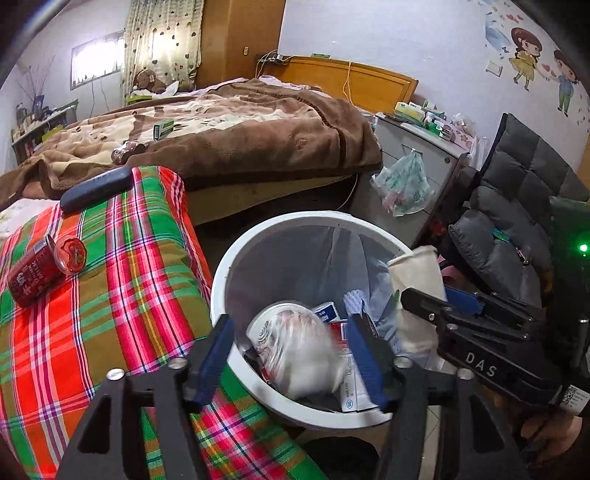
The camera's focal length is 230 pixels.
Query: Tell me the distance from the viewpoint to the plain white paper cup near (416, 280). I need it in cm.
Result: 16.4
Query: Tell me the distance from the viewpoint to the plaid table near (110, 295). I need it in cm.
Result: 16.0
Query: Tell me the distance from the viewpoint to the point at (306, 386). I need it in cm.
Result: 15.1
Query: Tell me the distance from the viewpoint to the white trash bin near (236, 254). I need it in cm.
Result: 21.2
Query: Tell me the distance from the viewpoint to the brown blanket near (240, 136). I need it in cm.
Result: 58.2
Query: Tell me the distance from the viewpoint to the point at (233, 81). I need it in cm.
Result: 141.0
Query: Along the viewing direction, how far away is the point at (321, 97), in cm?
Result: 90.1
